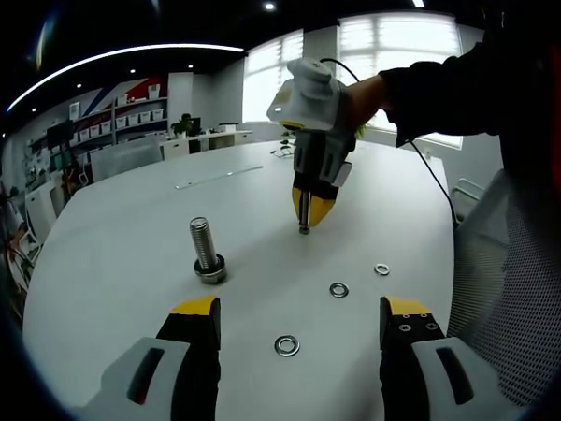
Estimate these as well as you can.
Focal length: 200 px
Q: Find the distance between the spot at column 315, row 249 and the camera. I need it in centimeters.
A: 24.7 centimeters.
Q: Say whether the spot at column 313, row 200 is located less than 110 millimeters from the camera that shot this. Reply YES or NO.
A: NO.
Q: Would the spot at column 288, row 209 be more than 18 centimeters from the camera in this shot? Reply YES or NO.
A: YES.
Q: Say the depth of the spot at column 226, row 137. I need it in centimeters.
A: 341.0 centimeters.
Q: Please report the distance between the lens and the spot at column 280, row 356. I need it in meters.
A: 0.120 meters.
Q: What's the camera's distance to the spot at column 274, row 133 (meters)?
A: 3.647 meters.
